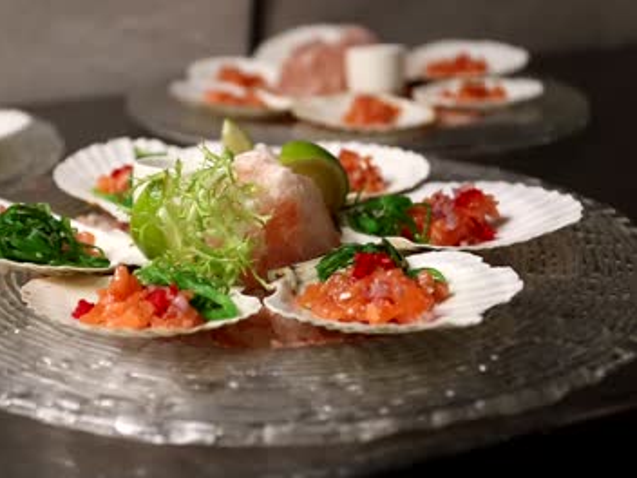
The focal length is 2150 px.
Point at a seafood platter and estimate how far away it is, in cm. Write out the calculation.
Location: (364, 93)
Edges: (133, 96), (581, 96)
Span in the image = 581 - 133 = 448 px
Real span ~ 31.5 cm
Depth = focal length * real span / span in the image = 2150 * 31.5 / 448 = 151.2 cm
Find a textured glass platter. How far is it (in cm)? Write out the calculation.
Location: (431, 138)
Edges: (131, 116), (583, 127)
Span in the image = sqrt((583 - 131)**2 + (127 - 116)**2) = 452 px
Real span ~ 30.7 cm
Depth = focal length * real span / span in the image = 2150 * 30.7 / 452 = 146.0 cm
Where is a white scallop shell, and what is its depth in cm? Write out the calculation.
Location: (446, 314)
Edges: (265, 303), (522, 286)
Span in the image = sqrt((522 - 265)**2 + (303 - 286)**2) = 258 px
Real span ~ 11.8 cm
Depth = focal length * real span / span in the image = 2150 * 11.8 / 258 = 98.3 cm
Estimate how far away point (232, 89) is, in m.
1.54
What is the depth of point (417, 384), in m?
0.93
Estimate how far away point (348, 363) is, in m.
0.95
